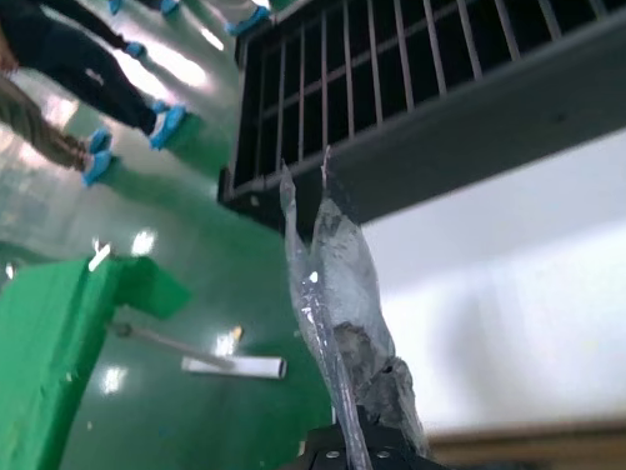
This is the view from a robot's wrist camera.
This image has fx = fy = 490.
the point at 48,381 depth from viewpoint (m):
1.040
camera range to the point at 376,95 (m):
0.584
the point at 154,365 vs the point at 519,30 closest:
point at 519,30
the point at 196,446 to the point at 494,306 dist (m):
1.433
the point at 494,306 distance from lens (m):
0.529
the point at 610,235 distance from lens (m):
0.486
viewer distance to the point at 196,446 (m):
1.663
